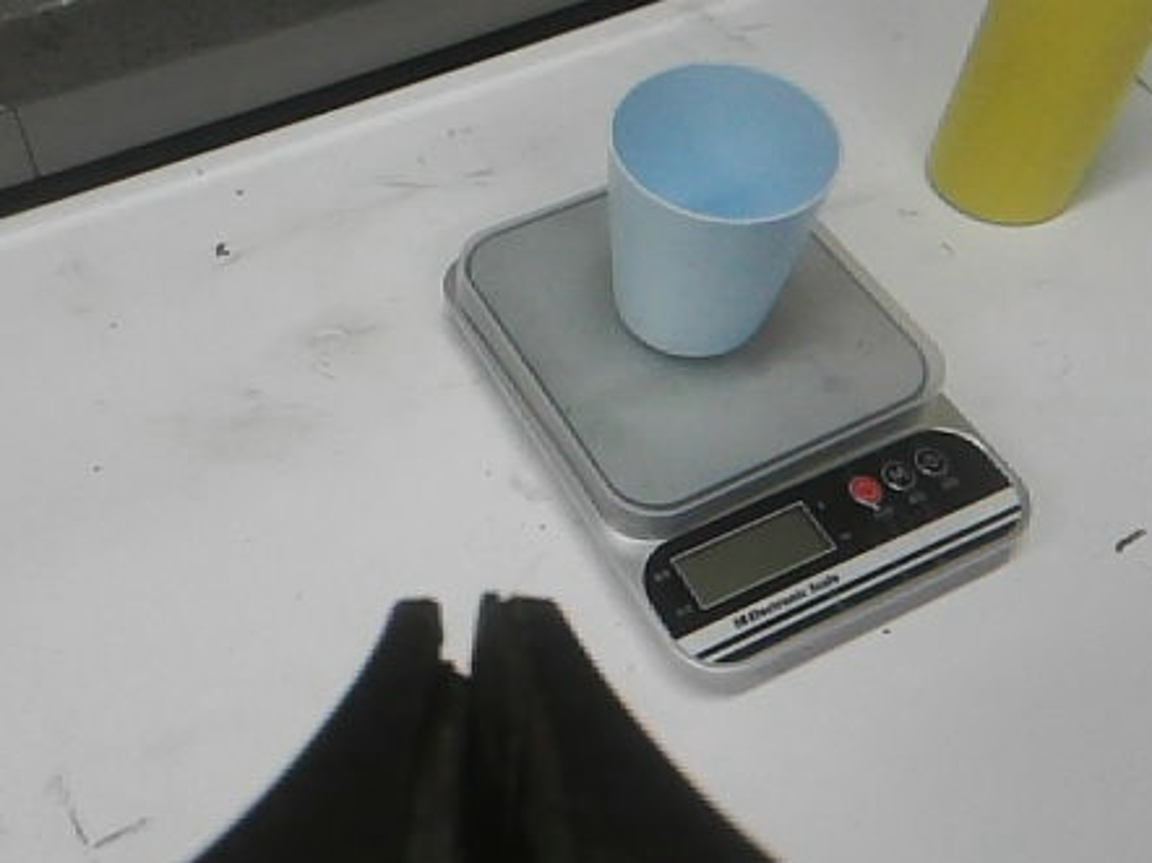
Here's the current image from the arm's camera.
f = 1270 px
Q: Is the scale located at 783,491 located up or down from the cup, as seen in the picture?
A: down
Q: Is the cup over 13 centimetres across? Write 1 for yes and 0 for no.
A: 0
